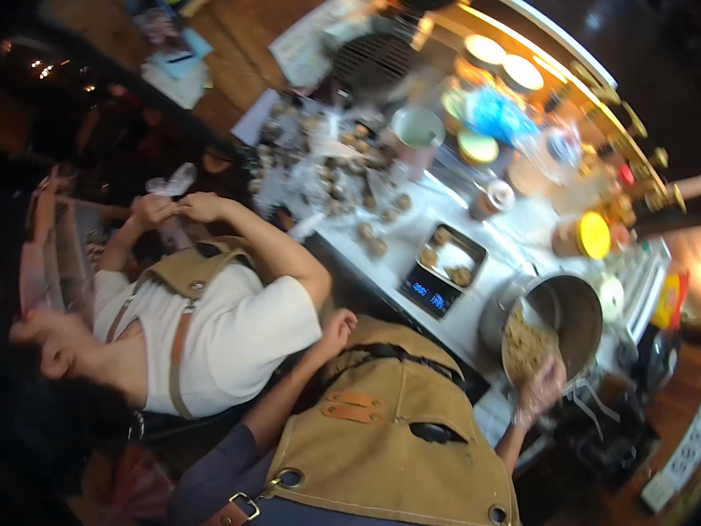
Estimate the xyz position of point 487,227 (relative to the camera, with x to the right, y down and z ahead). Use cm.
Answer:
(32.8, -8.5, 58.2)

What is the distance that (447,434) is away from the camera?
0.780 ft

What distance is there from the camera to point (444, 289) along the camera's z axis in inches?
22.42

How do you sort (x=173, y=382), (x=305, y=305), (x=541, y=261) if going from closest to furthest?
(x=173, y=382) → (x=305, y=305) → (x=541, y=261)

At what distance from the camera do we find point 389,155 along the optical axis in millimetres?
554

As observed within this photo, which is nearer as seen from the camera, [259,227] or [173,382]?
[173,382]

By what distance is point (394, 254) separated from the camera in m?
0.610

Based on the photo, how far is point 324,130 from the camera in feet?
1.680

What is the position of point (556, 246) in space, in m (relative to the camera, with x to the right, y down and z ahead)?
(0.517, -0.043, 0.530)

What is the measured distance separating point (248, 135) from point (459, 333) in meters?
0.728

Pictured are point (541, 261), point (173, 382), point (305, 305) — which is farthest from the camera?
point (541, 261)

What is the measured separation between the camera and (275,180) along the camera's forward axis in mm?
628

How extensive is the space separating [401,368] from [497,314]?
0.846ft

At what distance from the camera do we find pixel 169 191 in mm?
398

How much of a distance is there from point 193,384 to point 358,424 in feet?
0.660

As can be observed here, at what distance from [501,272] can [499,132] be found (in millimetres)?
326

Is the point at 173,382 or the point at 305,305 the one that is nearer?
the point at 173,382

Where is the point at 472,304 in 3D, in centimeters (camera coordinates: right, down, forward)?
(28.6, 9.8, 58.3)

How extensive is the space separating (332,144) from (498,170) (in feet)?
1.216

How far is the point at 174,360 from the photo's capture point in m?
0.277

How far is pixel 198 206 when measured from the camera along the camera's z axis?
0.395 metres

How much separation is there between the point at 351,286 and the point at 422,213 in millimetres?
279
